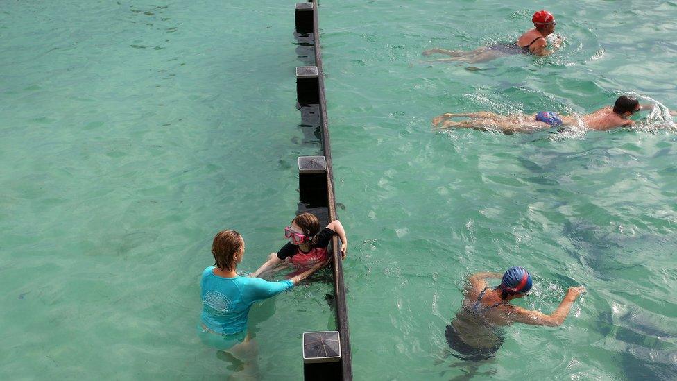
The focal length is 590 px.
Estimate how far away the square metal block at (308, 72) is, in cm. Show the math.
Edge pixels: (295, 72), (318, 71)
Real size ≈ 32.7 cm
Size in the image = sqrt((318 - 295)^2 + (72 - 71)^2) = 23 px
Depth = focal length * real size / size in the image = 590 * 32.7 / 23 = 838.8 cm
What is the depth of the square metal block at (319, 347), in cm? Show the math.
Edge pixels: (302, 347), (340, 347)
Real size ≈ 26.0 cm
Size in the image = 340 - 302 = 38 px
Depth = focal length * real size / size in the image = 590 * 26.0 / 38 = 403.7 cm
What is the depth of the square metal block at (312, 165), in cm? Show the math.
Edge pixels: (297, 164), (326, 164)
Real size ≈ 30.2 cm
Size in the image = 326 - 297 = 29 px
Depth = focal length * real size / size in the image = 590 * 30.2 / 29 = 614.4 cm
